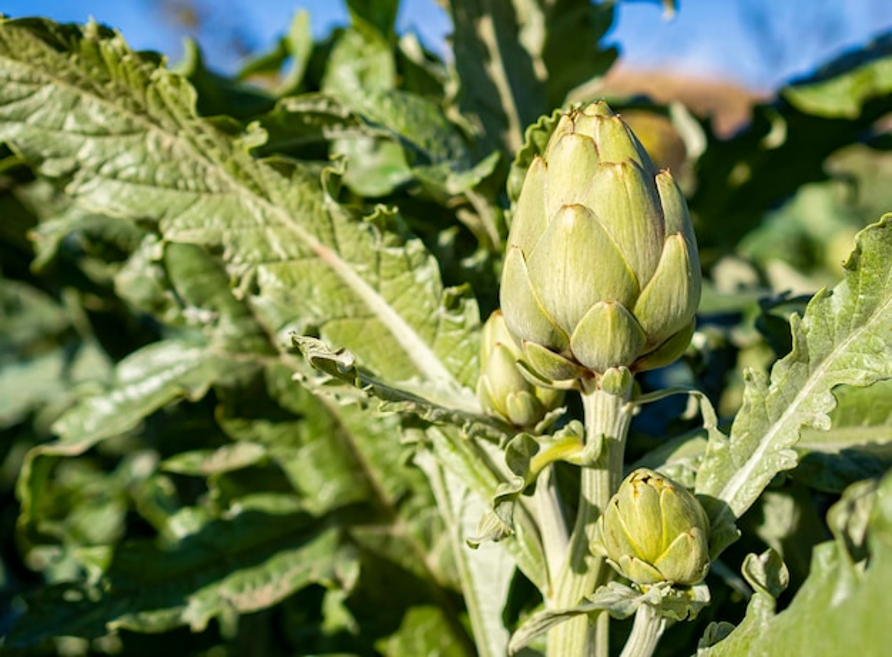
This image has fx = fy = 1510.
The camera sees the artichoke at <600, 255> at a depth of 57 cm.
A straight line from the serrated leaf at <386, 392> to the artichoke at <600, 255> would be 11 cm long.
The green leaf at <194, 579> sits 79 cm from the camera.
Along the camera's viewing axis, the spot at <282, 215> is 74 cm out.
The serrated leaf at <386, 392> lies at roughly 63 cm from the camera.
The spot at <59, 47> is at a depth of 72 cm.
